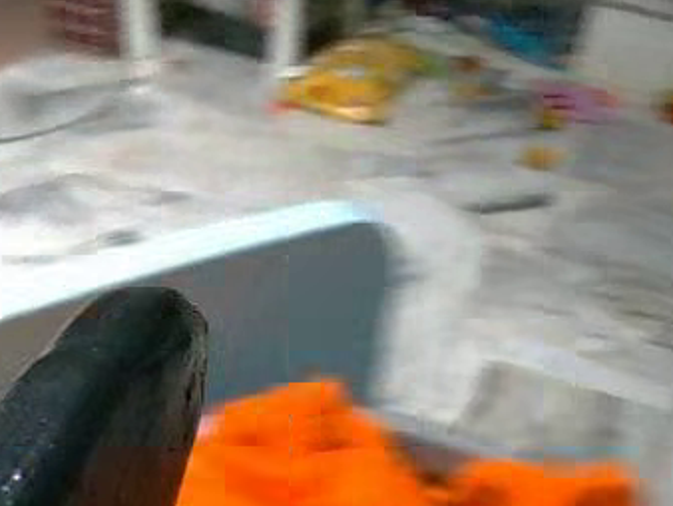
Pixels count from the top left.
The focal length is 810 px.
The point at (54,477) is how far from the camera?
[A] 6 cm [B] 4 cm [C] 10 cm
A
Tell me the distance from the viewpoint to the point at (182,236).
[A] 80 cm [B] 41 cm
B
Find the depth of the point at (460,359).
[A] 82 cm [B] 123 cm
B
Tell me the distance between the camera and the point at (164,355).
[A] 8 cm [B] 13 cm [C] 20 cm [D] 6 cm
A
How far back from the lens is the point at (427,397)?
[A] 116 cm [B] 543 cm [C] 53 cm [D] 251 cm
A
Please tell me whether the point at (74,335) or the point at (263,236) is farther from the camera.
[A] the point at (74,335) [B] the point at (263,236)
B
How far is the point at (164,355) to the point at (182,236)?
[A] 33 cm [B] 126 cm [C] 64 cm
A
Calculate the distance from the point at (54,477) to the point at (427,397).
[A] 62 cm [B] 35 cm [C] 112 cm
C
